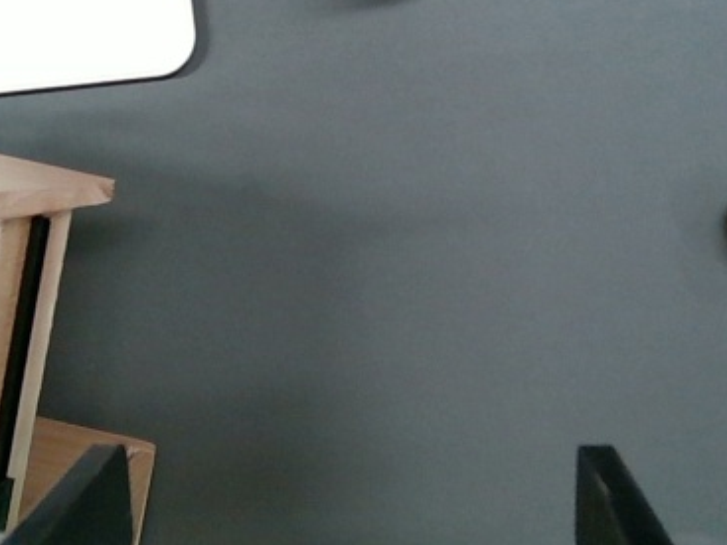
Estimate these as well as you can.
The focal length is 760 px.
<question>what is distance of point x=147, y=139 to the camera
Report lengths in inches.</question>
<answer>About 25.8in.</answer>
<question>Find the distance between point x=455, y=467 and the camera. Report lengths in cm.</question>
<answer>69.7cm from the camera.</answer>
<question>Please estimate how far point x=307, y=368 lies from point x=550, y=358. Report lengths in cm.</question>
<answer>It comes to 21.4cm.</answer>
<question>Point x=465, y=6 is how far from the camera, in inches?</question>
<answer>24.2in, roughly.</answer>
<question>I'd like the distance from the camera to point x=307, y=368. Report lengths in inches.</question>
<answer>Roughly 27.1in.</answer>
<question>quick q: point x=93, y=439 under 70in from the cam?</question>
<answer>yes</answer>
